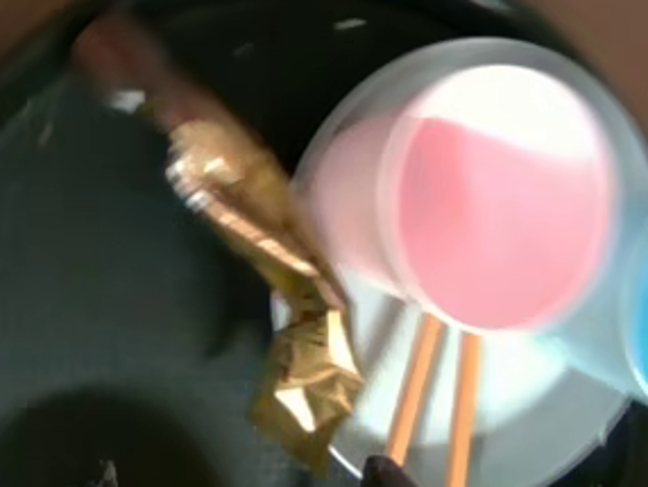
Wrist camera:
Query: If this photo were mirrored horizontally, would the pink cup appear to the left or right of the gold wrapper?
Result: left
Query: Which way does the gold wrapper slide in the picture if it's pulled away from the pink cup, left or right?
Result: left
